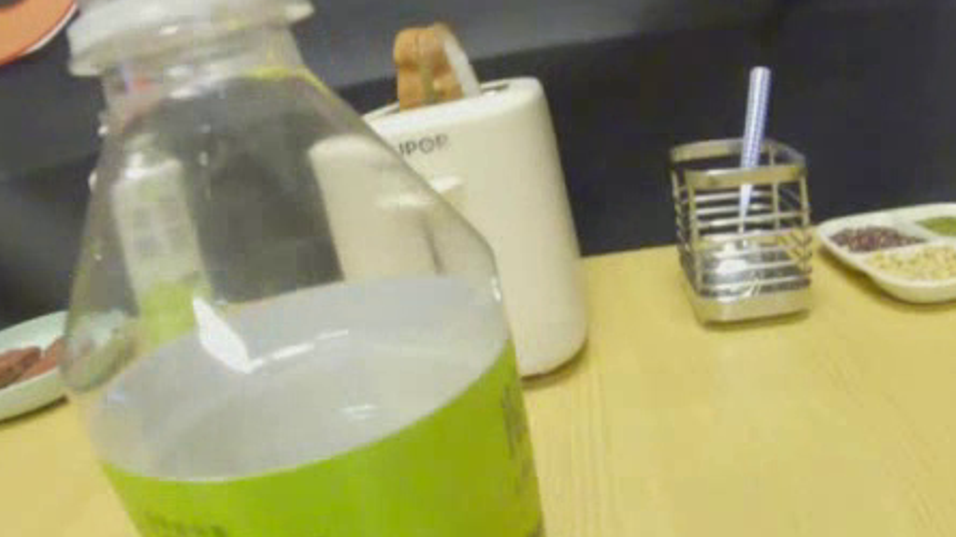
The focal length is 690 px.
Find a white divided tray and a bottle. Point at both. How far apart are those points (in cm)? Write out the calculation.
White divided tray: pixel (905, 258), depth ≈ 33.7 cm
Bottle: pixel (284, 359), depth ≈ 8.8 cm
Gap in the image plane ≈ 33.7 cm
Depth gap = 33.7 - 8.8 = 24.9 cm
Straight-line distance = √(gap in the image plane² + depth gap²) = √(33.7² + 24.9²) = 41.9 cm
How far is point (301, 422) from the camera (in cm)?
8.7
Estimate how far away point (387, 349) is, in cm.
9.1
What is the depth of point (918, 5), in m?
0.44
